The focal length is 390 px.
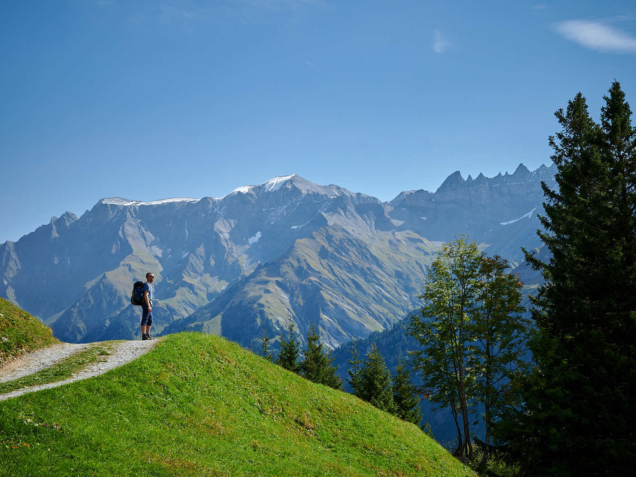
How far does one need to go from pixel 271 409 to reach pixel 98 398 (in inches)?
362

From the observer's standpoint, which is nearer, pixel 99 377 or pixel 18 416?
pixel 18 416

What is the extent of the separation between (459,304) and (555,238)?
9276mm

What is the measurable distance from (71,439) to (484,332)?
2776 centimetres

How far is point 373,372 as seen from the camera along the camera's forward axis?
163ft

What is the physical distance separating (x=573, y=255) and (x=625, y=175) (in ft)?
21.3

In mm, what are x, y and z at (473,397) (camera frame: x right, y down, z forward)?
(13106, 13375, 32324)

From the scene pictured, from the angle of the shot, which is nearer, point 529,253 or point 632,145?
point 632,145

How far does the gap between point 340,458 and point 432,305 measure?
1752 centimetres

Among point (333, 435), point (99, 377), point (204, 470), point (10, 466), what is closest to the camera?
point (10, 466)

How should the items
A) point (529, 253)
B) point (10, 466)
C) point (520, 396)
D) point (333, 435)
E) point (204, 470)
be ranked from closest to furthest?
point (10, 466) → point (204, 470) → point (333, 435) → point (520, 396) → point (529, 253)

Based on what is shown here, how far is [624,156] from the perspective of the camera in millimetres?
25528

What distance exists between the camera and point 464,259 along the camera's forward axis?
109ft

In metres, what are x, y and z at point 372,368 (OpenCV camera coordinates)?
(7.18, 16.96, 50.32)

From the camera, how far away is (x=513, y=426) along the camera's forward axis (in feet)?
79.1

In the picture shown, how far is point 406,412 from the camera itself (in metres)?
49.8

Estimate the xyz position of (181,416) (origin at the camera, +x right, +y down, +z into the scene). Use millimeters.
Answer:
(-5780, 7561, 16577)

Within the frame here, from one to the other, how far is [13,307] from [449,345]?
106ft

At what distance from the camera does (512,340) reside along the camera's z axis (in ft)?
99.0

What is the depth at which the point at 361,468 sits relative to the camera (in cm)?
1959

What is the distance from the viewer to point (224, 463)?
14.7m

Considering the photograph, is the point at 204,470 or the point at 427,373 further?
the point at 427,373

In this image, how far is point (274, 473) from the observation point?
1550 cm
